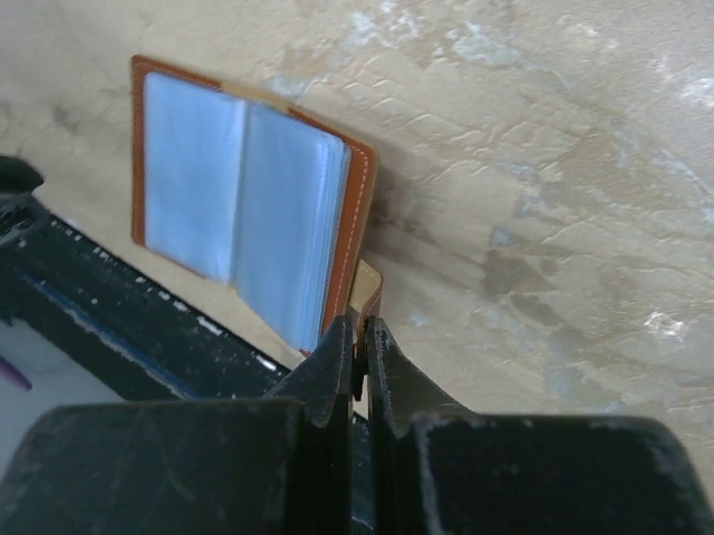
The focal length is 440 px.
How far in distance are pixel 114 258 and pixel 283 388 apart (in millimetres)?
246

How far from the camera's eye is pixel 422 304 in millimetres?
197

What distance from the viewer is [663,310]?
0.155 meters

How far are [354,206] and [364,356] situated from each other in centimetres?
6.6

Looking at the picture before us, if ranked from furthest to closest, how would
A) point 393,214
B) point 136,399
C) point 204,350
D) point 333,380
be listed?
point 136,399 > point 204,350 > point 393,214 > point 333,380

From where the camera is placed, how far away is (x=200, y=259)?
0.747ft

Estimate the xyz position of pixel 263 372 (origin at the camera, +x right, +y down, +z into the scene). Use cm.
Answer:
(-5.9, 5.7, 25.3)

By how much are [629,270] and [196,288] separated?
219 millimetres

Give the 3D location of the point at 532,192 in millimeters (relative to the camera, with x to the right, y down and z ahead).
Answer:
(61, -30, 161)

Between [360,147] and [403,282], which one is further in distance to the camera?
[403,282]

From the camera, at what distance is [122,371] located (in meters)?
0.311

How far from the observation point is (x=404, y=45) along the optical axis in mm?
162

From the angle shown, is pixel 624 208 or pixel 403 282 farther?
pixel 403 282

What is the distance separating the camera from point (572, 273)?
0.540 ft

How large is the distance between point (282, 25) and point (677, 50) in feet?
0.465

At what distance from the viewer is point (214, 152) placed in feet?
0.657

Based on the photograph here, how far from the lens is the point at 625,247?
15.4cm

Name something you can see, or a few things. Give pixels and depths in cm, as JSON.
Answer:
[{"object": "card holder", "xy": [240, 205], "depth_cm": 20.4}, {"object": "tan strip", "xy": [368, 292], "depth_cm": 16.7}]
